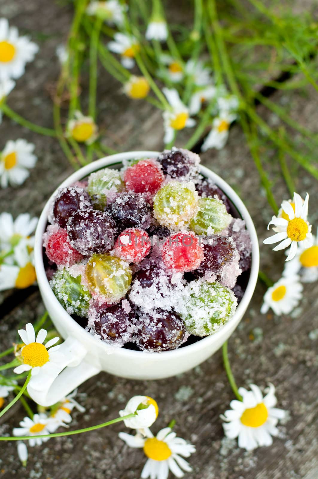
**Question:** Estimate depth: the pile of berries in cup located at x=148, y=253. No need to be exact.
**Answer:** 26 centimetres

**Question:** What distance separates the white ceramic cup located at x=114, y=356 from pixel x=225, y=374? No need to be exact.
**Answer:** 9 centimetres

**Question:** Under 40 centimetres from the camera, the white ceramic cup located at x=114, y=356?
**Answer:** yes

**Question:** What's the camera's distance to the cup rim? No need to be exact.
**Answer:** 26 centimetres

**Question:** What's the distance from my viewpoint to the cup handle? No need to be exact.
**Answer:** 28 centimetres

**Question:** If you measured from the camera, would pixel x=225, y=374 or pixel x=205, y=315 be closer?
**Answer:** pixel x=205, y=315

